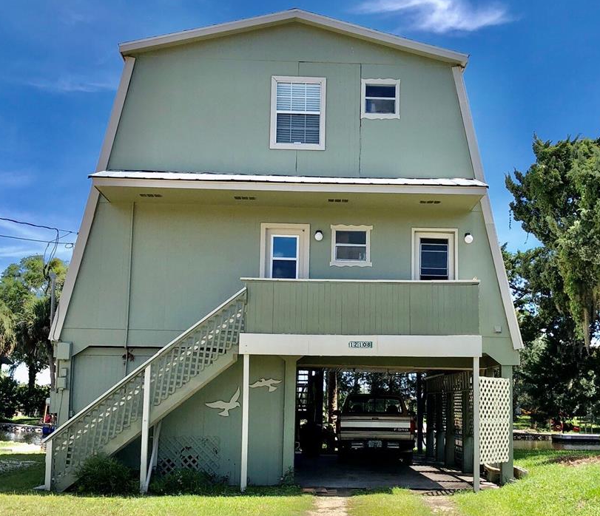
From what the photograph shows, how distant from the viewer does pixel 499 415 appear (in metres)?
15.5

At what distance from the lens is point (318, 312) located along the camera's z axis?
14.9m

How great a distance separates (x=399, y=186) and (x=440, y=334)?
3.17 meters

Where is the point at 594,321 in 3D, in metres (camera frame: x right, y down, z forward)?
(9.11, 1.96, 22.63)

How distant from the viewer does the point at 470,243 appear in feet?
54.5

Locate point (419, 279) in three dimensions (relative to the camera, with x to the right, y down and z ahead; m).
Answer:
(2.68, 0.47, 16.52)

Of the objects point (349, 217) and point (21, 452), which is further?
point (21, 452)

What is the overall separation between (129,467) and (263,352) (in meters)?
3.63

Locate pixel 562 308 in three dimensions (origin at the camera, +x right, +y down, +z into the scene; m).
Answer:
(9.25, 1.79, 25.78)

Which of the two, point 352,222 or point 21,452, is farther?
point 21,452

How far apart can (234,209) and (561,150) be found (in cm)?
1496

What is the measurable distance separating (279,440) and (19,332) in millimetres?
28394

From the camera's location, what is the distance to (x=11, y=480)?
14800 mm

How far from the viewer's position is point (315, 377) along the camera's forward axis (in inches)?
968

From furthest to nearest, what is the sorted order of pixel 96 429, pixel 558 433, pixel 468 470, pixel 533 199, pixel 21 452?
pixel 558 433 > pixel 533 199 > pixel 21 452 > pixel 468 470 > pixel 96 429

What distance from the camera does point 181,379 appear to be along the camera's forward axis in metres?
14.5

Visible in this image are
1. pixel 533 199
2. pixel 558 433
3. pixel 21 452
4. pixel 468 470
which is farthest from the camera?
pixel 558 433

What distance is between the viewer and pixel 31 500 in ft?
40.0

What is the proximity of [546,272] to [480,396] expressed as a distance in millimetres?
11445

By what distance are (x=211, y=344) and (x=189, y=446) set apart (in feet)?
8.38

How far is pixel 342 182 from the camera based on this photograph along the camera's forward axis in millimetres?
15309

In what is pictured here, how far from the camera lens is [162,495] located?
44.8 ft

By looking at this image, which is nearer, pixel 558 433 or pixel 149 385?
pixel 149 385
